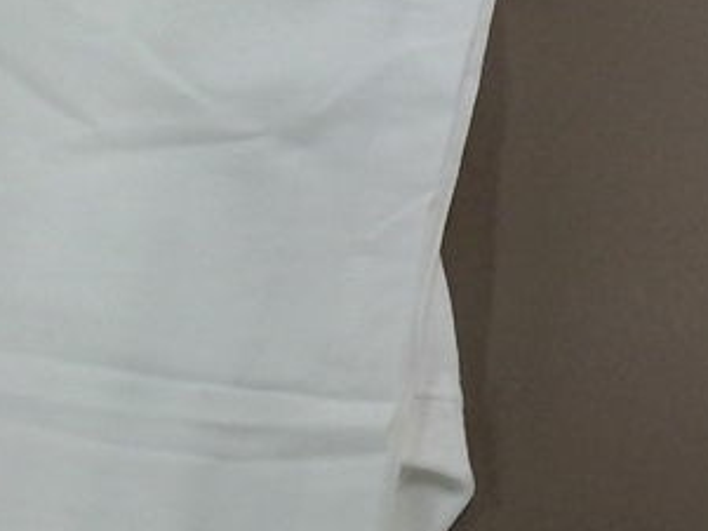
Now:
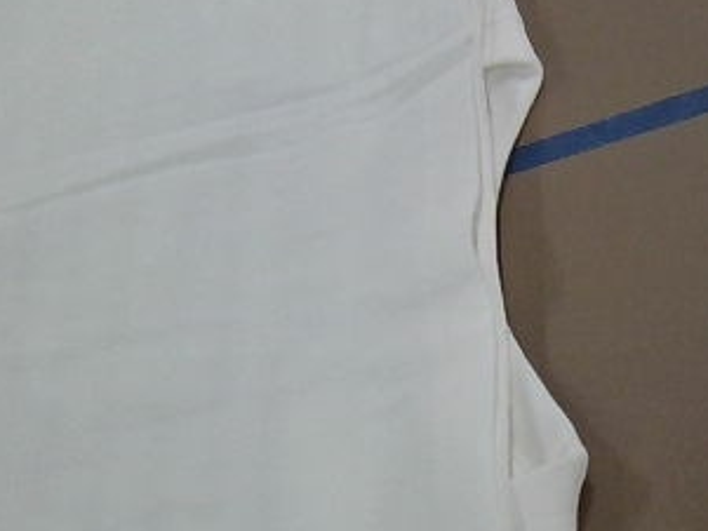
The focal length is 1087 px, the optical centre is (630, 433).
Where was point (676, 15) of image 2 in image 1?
[651, 479]
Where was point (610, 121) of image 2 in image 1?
out of view
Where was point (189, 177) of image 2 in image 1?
out of view
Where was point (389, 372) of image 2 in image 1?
out of view
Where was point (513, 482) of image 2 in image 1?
out of view
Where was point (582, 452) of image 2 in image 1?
out of view
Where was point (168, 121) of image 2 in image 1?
out of view
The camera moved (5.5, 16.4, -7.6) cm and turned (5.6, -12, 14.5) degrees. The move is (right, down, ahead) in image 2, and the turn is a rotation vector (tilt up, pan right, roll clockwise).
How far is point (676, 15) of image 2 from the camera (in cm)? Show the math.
Match in image 1: (651, 479)
Lens distortion: small
With the camera's turn undone = (651, 479) rotated by (-5.6, 12, -14.5) degrees = (907, 552)
Disparity in y = 552 - 15 = 537 px
Pixels from centre = 552 - 433 = 119 px
Depth = (focal length · move down - pixels from centre · move ahead) / disparity = (1087 · 16.4 - 119 · (-7.6)) / 537 = (17826.8 - (-904.4)) / 537 = 18731.2 / 537 = 34.9 cm
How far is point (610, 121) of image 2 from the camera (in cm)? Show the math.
Match in image 1: out of view, so can't triangulate
Depth by eye ≈ 34.1 cm
